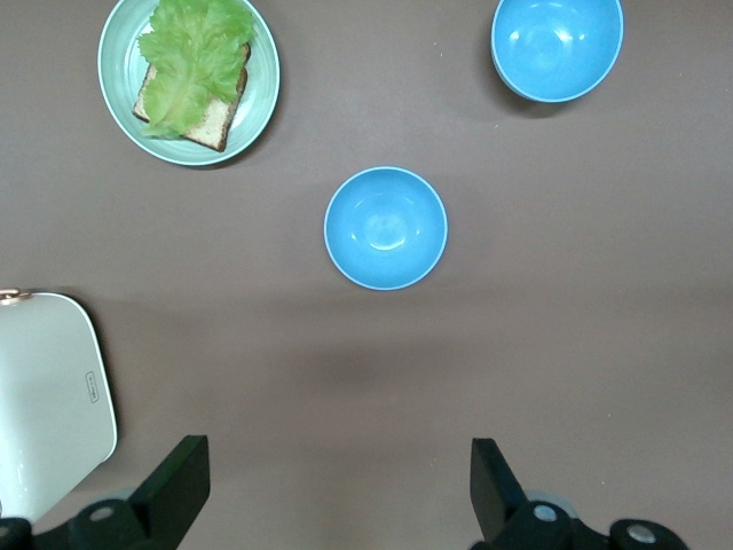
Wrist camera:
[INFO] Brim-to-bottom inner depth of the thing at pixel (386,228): 32 millimeters
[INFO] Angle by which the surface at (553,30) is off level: 7 deg
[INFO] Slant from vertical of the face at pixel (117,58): 60 deg
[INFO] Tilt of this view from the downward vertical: 9 deg
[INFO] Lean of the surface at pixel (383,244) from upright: 88 deg
